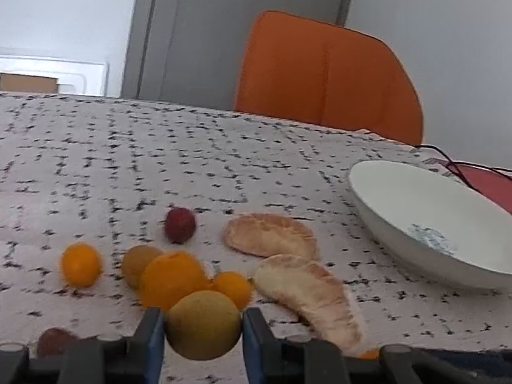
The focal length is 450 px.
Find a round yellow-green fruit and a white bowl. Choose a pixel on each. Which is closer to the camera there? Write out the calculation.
Round yellow-green fruit: pixel (203, 328), depth ≈ 14.4 cm
White bowl: pixel (448, 225), depth ≈ 42.1 cm
Depths: 14.4 < 42.1
Closer: round yellow-green fruit
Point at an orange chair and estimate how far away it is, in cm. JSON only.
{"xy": [326, 85], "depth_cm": 94.9}
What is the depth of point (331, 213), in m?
0.402
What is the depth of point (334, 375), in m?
0.084
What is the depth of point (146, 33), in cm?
169.3
